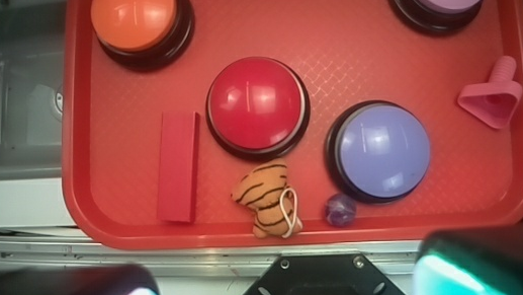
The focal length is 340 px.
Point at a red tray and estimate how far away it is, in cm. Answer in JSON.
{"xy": [309, 8], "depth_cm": 29.2}
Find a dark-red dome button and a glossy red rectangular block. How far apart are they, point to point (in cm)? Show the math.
Dark-red dome button: at (257, 106), depth ≈ 25.3 cm
Glossy red rectangular block: at (178, 166), depth ≈ 27.0 cm
Offset in the image plane ≈ 8.0 cm
Depth offset = 27.0 - 25.3 = 1.7 cm
Straight-line distance = √(offset in the image plane² + depth offset²) = √(8.0² + 1.7²) = 8.2 cm
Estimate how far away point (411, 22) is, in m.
0.286
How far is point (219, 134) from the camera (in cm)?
26.3
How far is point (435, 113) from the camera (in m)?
0.290
